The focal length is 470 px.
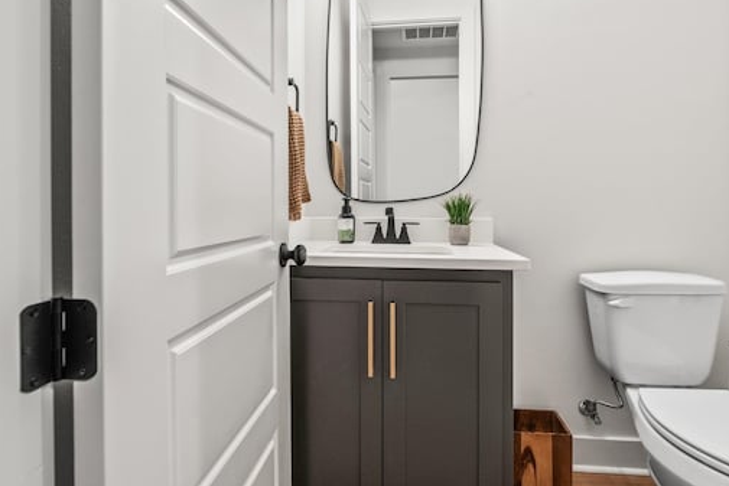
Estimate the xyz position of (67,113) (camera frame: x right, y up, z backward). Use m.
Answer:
(-0.31, 0.14, -0.49)

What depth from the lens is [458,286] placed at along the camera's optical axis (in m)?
1.39

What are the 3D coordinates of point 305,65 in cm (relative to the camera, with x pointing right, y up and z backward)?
(-26, 78, -201)

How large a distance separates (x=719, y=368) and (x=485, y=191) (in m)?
1.12

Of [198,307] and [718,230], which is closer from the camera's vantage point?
[198,307]

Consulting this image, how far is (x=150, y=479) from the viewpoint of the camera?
0.61m

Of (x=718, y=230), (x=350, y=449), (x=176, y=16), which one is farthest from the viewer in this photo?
(x=718, y=230)

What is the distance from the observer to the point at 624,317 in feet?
5.45

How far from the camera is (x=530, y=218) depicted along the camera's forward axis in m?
1.92

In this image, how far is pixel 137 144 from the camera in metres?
0.56

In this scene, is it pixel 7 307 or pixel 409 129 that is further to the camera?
pixel 409 129

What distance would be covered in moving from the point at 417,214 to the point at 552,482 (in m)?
1.10

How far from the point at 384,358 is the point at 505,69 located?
1277mm

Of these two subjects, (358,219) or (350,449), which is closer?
(350,449)

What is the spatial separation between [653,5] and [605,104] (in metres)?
0.43

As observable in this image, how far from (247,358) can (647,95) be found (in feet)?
5.96

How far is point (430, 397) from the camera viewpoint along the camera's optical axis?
1.42m

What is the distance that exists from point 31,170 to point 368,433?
1225 millimetres

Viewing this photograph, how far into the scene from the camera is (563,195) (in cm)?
190

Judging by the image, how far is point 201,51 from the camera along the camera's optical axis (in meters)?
0.73

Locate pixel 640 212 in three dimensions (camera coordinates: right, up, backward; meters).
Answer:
(1.10, 0.12, -1.87)

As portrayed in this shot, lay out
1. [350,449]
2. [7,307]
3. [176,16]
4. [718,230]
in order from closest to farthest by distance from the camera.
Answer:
[7,307] → [176,16] → [350,449] → [718,230]

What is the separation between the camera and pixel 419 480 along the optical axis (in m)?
1.43
